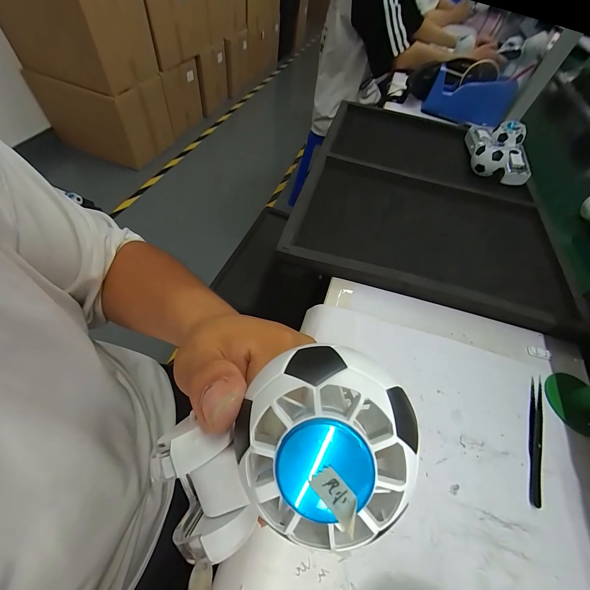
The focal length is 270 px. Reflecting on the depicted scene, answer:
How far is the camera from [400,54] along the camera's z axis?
1.045m

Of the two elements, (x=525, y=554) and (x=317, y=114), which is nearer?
(x=525, y=554)

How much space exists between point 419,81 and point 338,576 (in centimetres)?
108.3

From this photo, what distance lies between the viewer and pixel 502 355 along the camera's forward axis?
0.341 meters

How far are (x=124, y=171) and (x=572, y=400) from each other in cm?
200.7

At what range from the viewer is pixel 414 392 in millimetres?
299

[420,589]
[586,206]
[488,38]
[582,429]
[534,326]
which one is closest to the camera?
[420,589]

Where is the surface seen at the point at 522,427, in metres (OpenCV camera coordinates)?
(0.243, 0.142, 0.291)

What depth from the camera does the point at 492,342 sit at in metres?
0.350

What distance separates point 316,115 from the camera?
1.240m

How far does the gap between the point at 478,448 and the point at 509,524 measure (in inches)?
2.31

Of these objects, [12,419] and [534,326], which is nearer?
[12,419]

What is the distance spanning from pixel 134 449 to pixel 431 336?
36.1 centimetres

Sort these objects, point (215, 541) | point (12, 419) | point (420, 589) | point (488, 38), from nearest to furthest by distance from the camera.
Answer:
point (215, 541) < point (12, 419) < point (420, 589) < point (488, 38)

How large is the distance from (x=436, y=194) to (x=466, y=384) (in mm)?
363

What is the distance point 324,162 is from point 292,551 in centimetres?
56.0

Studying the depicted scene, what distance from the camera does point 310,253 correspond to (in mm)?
371

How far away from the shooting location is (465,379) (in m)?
0.315

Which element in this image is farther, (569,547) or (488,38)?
(488,38)

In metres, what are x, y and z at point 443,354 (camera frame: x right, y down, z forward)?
(0.179, 0.072, 0.329)

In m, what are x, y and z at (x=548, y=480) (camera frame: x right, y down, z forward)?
(0.244, 0.178, 0.263)

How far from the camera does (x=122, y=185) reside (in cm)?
155.3

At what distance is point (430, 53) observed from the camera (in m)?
1.107
